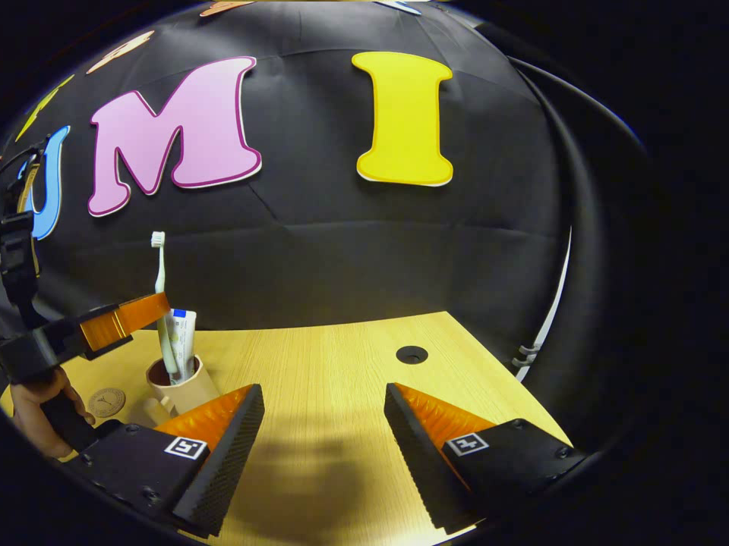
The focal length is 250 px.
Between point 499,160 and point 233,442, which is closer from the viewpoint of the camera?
point 233,442

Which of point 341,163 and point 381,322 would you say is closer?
point 341,163

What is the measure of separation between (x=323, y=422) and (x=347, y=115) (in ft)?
1.61

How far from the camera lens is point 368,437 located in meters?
0.21

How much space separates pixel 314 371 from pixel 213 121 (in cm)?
47.6

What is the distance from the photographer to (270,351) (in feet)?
1.25

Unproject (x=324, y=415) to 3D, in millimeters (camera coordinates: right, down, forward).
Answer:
(-40, 194, 244)

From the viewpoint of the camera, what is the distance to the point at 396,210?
40.2 cm

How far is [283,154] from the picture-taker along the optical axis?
1.051 feet

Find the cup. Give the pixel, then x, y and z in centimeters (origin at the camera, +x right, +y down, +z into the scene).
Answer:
[184,388], at (-18.6, 14.3, 17.9)

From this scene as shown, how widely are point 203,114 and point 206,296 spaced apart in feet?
1.27

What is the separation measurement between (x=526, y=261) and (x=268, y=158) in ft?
1.91

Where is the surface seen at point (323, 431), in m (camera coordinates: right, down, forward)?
(-0.037, 0.203, 0.217)

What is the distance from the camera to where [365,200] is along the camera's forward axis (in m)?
0.39

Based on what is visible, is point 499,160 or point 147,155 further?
point 499,160

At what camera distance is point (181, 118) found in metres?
0.23

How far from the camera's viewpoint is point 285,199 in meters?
0.35

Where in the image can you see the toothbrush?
(159, 265)

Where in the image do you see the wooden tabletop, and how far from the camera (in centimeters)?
(326, 379), 31.3 centimeters

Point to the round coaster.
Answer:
(106, 401)

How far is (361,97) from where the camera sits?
11.83 inches

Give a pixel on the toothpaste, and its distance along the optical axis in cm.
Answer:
[183, 337], 21.7 cm

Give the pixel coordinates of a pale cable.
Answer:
(545, 327)
